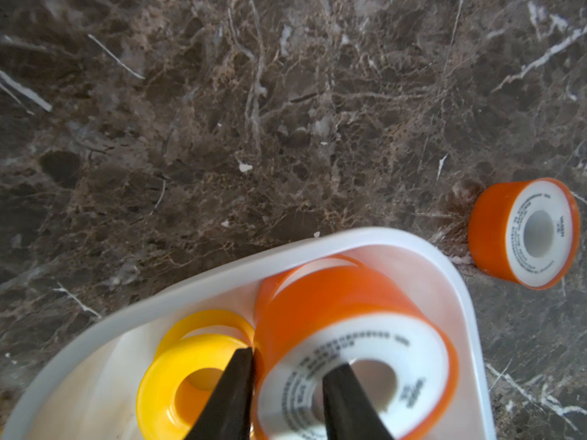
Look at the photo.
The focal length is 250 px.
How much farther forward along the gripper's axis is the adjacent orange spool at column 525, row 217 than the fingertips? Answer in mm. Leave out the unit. 86
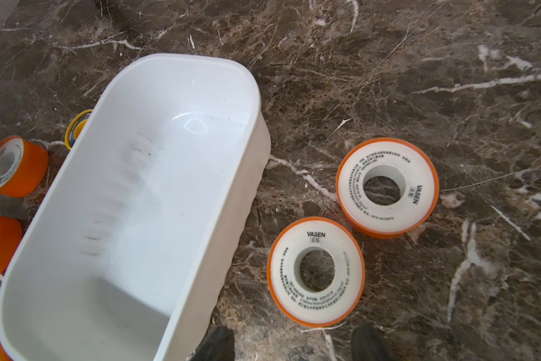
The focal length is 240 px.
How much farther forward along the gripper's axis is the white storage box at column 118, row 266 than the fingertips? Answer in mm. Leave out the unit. 121
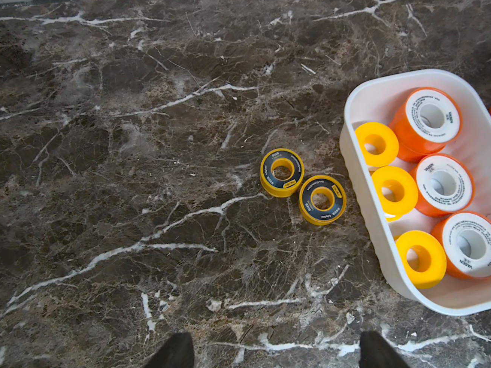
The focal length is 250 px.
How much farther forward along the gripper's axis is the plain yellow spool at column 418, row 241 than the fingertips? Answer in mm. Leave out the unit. 167
